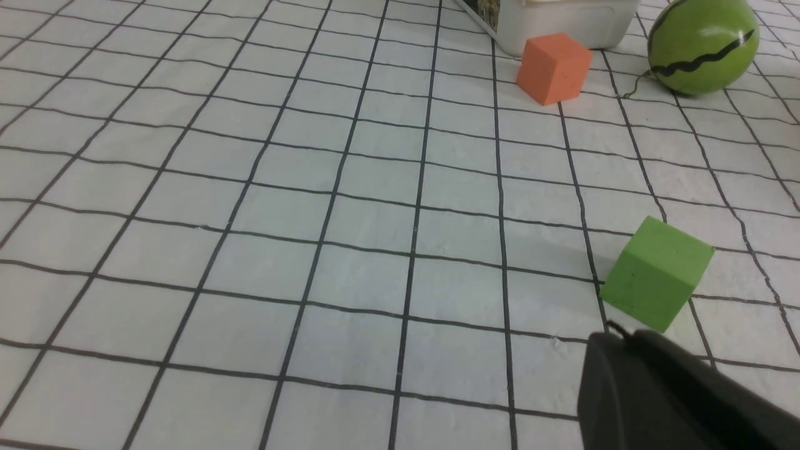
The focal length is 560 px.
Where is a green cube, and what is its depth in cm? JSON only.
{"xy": [655, 271], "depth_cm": 25.3}
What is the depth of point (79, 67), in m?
0.37
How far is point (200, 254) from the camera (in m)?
0.27
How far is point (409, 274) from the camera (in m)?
0.28
